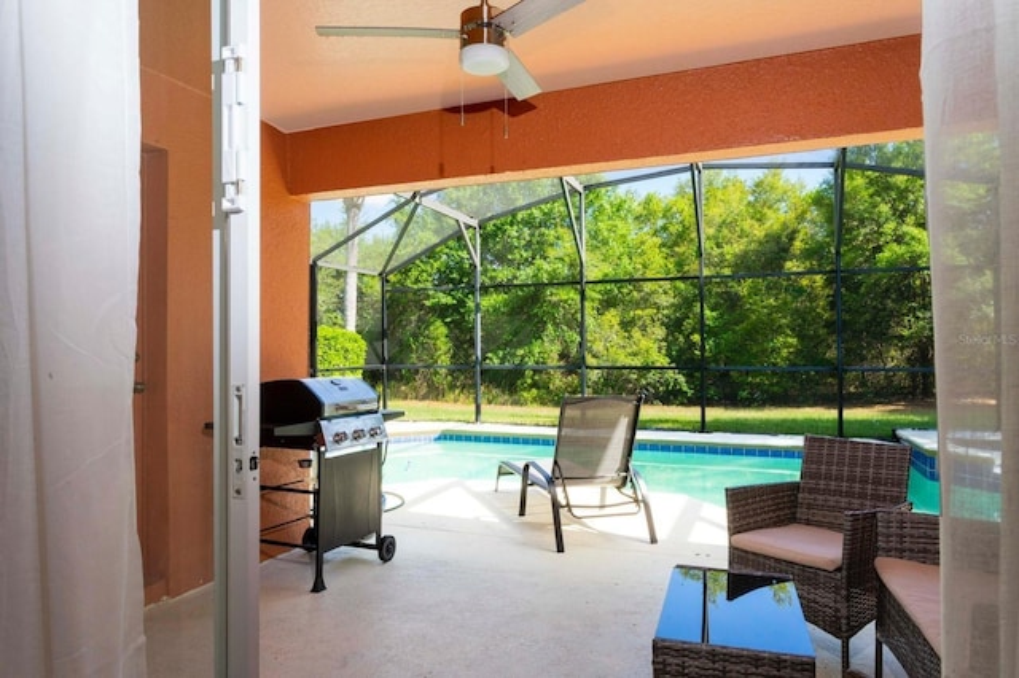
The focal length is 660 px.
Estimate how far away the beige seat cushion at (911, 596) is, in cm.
219.4
